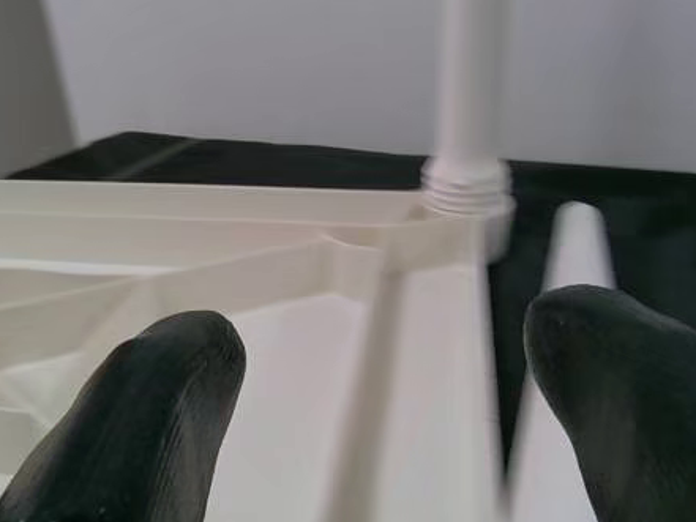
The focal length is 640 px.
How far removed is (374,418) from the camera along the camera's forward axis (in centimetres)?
22.8

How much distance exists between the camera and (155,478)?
0.202 ft

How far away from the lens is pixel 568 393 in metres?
0.091

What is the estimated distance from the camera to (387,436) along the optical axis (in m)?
0.222

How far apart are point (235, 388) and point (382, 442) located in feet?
0.426

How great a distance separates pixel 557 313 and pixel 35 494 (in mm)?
71

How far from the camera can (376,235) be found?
0.353 m

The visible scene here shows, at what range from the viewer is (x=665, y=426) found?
6.6cm

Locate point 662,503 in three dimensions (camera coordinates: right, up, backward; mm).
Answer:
(32, -25, -66)

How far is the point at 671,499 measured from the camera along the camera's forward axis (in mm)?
64

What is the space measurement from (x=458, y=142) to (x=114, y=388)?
1.009 ft

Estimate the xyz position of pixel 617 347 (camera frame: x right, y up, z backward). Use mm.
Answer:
(32, -10, -77)

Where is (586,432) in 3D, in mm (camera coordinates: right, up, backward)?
(32, -23, -85)

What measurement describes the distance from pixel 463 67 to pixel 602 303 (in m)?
0.282

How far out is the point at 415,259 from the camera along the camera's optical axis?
353 millimetres

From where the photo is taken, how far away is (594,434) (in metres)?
0.083
